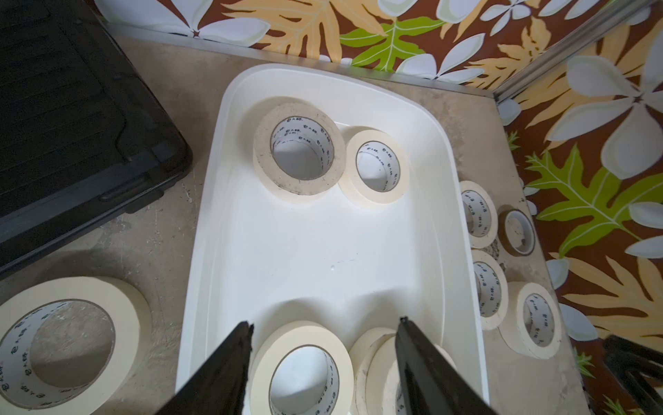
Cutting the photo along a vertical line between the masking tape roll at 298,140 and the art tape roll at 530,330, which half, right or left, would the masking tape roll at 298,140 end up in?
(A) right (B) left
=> B
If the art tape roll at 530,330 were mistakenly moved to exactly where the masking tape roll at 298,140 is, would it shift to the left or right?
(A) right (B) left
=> B
